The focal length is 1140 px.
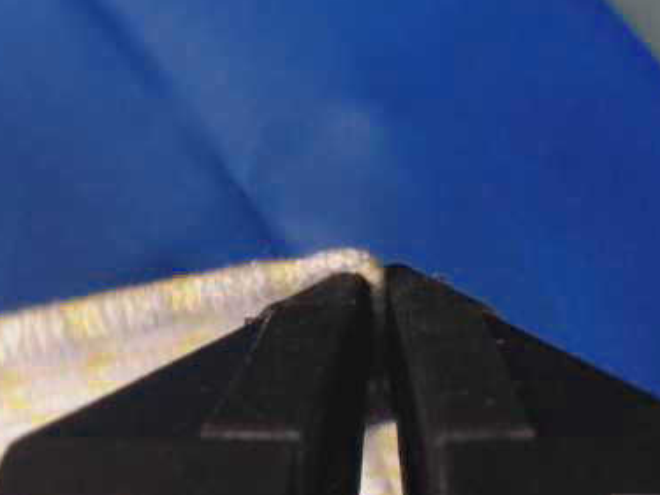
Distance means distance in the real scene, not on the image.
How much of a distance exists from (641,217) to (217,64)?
135mm

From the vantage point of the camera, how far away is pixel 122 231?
0.338m

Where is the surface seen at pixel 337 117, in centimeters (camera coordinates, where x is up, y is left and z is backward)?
(3.8, -0.2, -33.6)

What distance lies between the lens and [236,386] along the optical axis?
3.93 inches

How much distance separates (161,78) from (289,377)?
10.54 inches

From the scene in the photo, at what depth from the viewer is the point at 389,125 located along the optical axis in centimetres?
33.2

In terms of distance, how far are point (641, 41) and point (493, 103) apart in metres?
0.048

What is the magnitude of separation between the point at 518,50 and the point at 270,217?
89 mm

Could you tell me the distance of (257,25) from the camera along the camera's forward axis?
0.352 metres

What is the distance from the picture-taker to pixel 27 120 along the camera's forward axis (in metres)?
0.357

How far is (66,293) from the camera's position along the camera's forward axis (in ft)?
1.093

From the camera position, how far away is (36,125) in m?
0.356

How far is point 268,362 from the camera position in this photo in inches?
4.22

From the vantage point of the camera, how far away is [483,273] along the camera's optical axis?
0.310m

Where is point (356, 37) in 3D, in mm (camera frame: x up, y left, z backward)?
(63, -8, -345)

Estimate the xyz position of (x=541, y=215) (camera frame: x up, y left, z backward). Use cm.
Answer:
(0.9, -5.9, -31.6)

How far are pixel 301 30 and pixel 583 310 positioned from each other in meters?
0.121

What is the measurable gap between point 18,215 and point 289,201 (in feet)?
0.270
